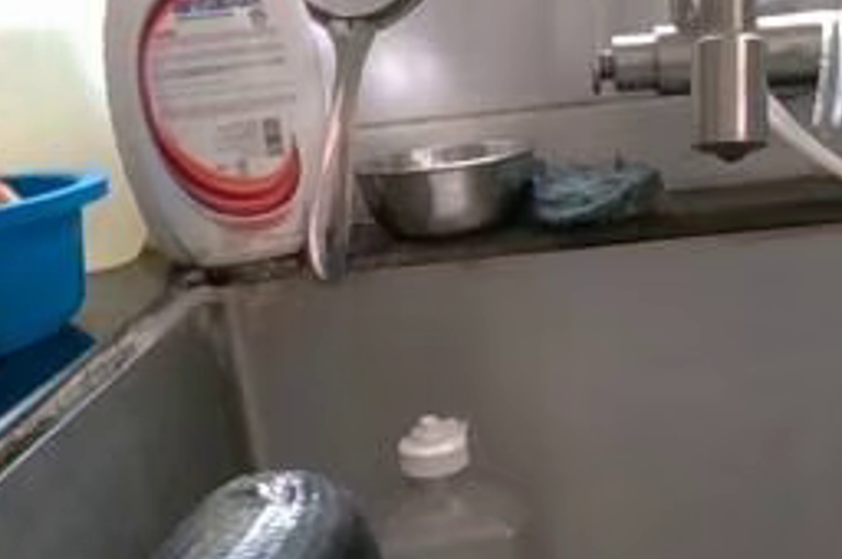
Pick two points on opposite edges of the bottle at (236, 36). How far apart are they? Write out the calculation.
Real size ≈ 8.5 cm
Endpoints: (106, 36), (314, 36)
Size in pixels = 314 - 106 = 208 px
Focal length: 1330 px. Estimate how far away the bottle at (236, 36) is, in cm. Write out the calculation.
Depth = focal length × real size / size in pixels = 1330 × 8.5 / 208 = 54.4 cm
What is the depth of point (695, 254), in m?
0.566
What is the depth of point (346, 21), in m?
0.575
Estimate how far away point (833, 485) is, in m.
0.605
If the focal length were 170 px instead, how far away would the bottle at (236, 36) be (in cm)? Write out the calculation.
Depth = focal length × real size / size in pixels = 170 × 8.5 / 208 = 6.9 cm
